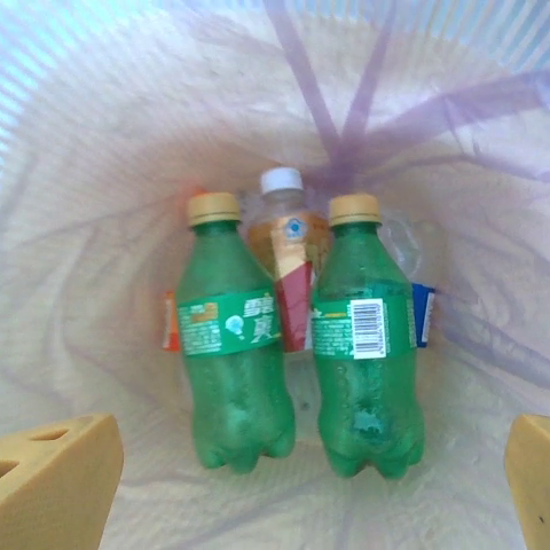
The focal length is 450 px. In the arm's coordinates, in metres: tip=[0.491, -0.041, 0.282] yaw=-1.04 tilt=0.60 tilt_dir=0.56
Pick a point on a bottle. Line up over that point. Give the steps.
Bottle: at (370, 418)
Spot straight below the gripper: (320, 371)
Error right in the picture ~ 0.028 m
Error up in the picture ~ -0.024 m
Picture right, in the arm's axes = (cos(yaw), sin(yaw)) = (cos(-1.04), sin(-1.04)) = (0.506, -0.862)
Picture up, in the arm's axes = (-sin(yaw), cos(yaw)) = (0.862, 0.506)
Move = error right * picture right + error up * picture up = 0.028 * (0.506, -0.862) + (-0.024) * (0.862, 0.506) = (-0.007, -0.036) m
Goal = tip + move = (0.491, -0.041) + (-0.007, -0.036) = (0.484, -0.077) m
Distance to move = sqrt((-0.007)**2 + (-0.036)**2) = 0.037 m
Lined up already (within 0.02 m)? 0.037 >= 0.02, so no
